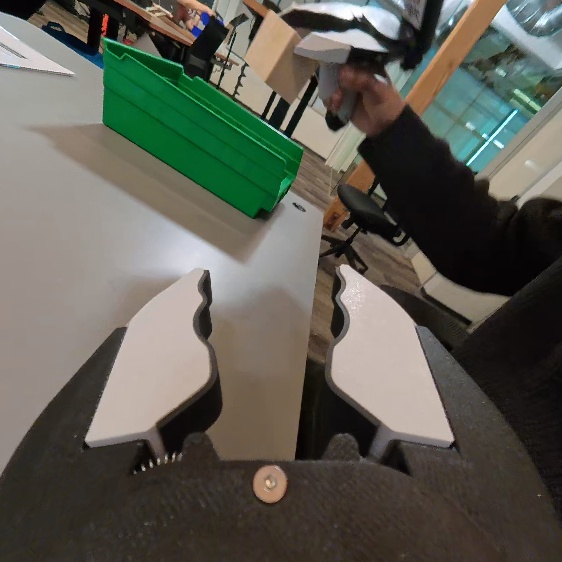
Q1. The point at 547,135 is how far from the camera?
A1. 297.8 cm

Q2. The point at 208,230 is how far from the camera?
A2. 35.9 cm

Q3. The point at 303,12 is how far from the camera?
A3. 31.8 cm

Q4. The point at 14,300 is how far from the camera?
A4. 17.1 cm

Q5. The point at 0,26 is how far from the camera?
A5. 50.1 cm

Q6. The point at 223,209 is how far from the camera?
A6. 42.4 cm

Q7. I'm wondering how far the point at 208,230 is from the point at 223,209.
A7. 7.7 cm

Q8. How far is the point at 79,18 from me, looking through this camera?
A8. 432.1 cm

